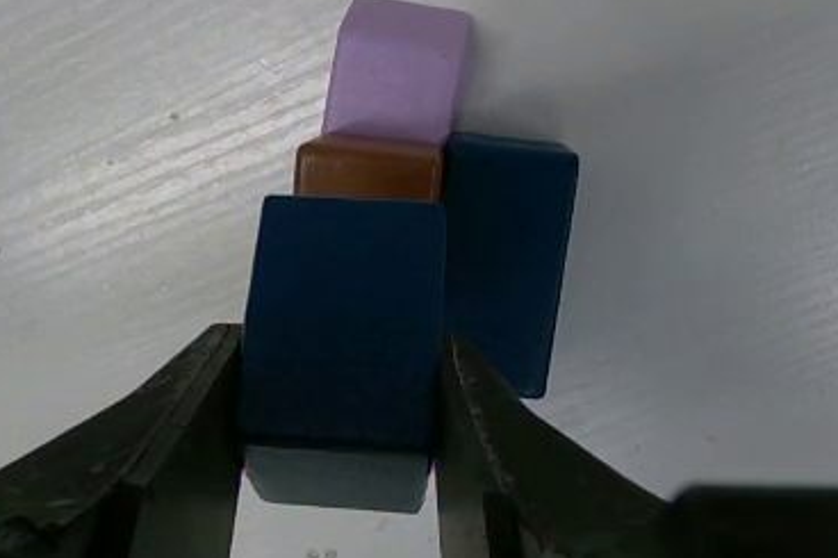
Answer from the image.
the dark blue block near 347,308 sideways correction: Right 0.2 centimetres.
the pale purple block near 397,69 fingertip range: 8.2 centimetres.
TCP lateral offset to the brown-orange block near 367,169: Right 0.4 centimetres.
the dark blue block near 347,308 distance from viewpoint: 13.2 centimetres.
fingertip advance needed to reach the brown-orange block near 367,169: 4.6 centimetres.
